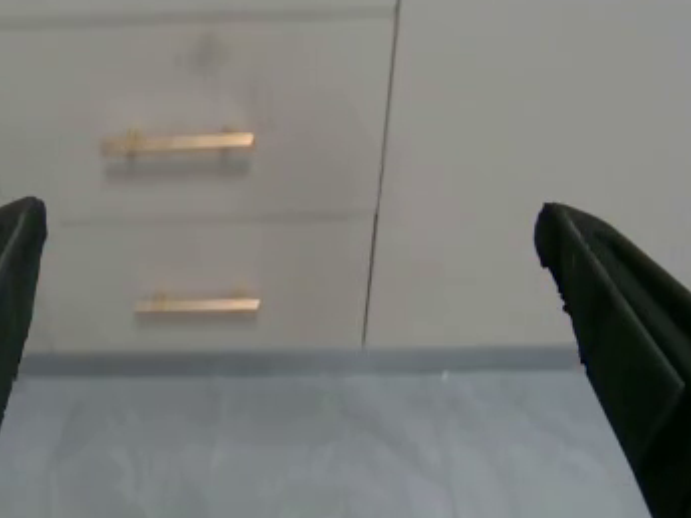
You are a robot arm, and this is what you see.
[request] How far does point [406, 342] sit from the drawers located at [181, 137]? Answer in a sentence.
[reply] The vector from the drawers located at [181, 137] to point [406, 342] has a length of 43.3 centimetres.
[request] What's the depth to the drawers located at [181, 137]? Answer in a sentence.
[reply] The camera is separated from the drawers located at [181, 137] by 64.6 centimetres.
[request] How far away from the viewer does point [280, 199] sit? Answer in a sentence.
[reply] The z-distance from the camera to point [280, 199] is 71.7 centimetres.
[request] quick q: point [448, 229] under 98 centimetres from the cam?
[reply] Yes.
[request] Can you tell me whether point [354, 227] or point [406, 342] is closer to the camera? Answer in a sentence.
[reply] Between point [354, 227] and point [406, 342], the one closer to the camera is point [354, 227].
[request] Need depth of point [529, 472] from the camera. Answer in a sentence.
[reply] The depth at point [529, 472] is 83.2 centimetres.
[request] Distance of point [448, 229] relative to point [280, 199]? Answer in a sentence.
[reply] The Euclidean distance from point [280, 199] to point [448, 229] measures 20.1 centimetres.
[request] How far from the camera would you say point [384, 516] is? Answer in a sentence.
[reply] Point [384, 516] sits 78.3 centimetres from the camera.
